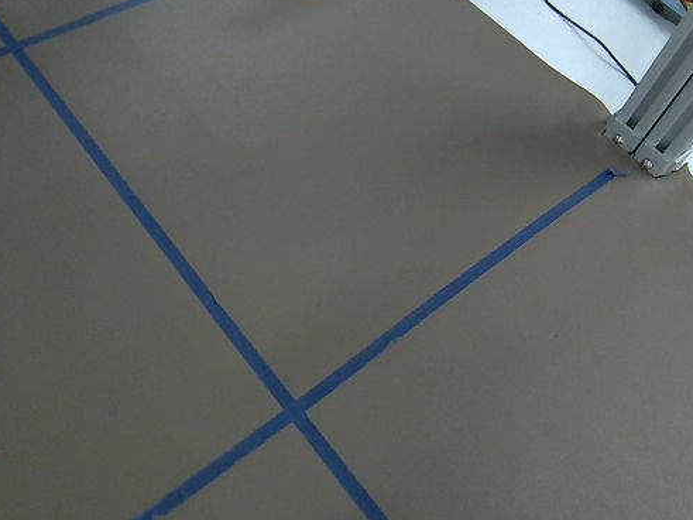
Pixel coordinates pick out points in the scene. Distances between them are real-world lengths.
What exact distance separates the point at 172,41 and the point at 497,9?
0.447 metres

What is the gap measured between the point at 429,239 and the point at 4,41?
1.318 ft

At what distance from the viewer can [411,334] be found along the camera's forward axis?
462 millimetres

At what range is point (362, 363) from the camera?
1.464ft

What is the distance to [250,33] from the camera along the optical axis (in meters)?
0.602

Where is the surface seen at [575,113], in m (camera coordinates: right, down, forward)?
(0.209, -0.134, 0.596)

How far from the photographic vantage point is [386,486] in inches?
15.97

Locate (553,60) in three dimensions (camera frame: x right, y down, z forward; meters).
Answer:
(0.254, -0.245, 0.798)

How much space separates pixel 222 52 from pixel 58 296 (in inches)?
10.44

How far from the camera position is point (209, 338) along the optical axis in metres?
0.443

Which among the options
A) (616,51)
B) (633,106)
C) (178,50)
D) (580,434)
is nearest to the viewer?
(580,434)

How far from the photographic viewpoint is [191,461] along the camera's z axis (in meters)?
0.400

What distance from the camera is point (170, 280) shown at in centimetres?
46.2

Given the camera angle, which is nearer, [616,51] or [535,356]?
[535,356]

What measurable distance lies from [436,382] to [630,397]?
0.453 feet

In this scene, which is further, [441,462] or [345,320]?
[345,320]

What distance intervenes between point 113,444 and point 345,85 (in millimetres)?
353

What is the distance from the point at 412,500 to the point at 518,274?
0.190m

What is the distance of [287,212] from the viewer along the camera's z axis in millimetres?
504

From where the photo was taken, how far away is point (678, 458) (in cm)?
43.8

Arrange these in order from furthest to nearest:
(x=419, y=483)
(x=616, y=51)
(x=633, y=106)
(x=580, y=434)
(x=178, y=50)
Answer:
(x=616, y=51) > (x=178, y=50) > (x=633, y=106) > (x=580, y=434) > (x=419, y=483)

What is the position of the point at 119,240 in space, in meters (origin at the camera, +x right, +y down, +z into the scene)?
(-0.165, -0.014, 0.474)

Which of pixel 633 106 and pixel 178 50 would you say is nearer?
pixel 633 106
